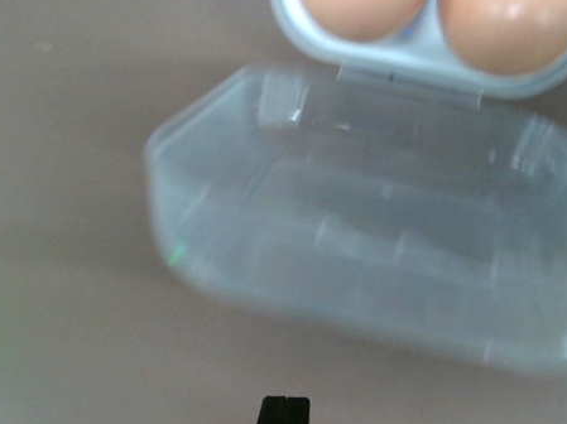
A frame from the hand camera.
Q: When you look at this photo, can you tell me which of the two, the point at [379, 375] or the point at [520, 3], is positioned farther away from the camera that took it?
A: the point at [379, 375]
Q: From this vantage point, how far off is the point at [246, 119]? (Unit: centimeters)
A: about 22.3 centimetres
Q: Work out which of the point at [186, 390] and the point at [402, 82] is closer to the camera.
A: the point at [402, 82]
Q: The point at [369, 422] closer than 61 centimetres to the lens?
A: yes
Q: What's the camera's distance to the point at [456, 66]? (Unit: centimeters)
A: about 16.7 centimetres
